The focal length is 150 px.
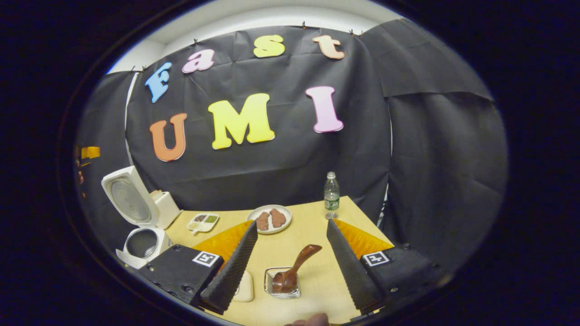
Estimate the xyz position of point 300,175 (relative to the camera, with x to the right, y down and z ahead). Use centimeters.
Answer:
(5.1, 6.2, 80.5)

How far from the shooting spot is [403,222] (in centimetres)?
70.7

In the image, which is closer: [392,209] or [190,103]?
[190,103]

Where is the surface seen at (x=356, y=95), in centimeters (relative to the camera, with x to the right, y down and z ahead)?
(41.6, -50.8, 75.7)

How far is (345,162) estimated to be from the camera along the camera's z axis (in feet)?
2.728

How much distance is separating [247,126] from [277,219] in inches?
22.12

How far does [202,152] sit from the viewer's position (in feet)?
2.370

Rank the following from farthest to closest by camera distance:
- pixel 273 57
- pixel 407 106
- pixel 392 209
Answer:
pixel 392 209
pixel 273 57
pixel 407 106

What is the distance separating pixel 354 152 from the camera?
0.824 metres

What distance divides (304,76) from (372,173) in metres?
0.820

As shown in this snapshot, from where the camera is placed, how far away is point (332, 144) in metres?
0.798

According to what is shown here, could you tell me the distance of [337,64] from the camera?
2.310 feet

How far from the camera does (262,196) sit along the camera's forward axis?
798 millimetres

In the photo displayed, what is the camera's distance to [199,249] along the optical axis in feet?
0.239

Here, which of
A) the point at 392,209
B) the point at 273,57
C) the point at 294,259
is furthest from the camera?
the point at 392,209

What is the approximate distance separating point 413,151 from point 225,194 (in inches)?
45.11

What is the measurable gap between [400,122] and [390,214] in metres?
0.754

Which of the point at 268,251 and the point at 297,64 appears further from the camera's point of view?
the point at 297,64

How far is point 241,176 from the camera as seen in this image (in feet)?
2.511

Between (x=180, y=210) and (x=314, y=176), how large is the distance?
0.872 metres

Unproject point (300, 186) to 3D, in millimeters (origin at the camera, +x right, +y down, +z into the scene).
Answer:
(55, 130, 816)

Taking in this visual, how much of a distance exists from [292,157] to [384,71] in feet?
3.130

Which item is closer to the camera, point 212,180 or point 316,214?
point 316,214
